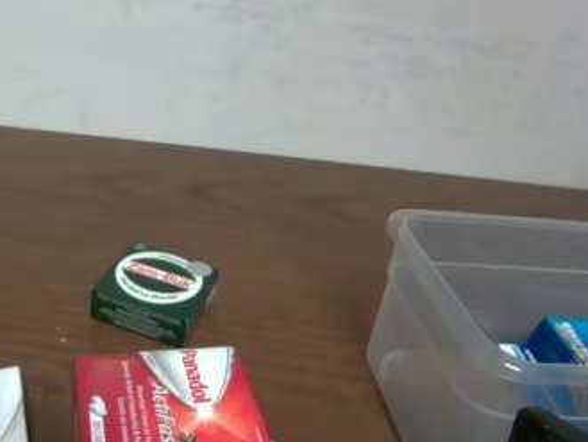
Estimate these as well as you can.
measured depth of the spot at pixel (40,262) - 0.390 meters.
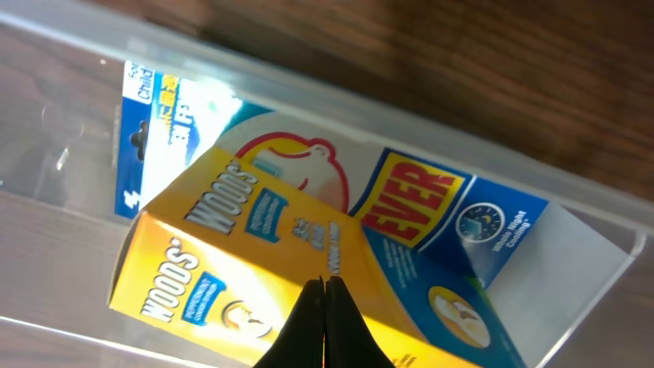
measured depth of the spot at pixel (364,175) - 0.143 meters.
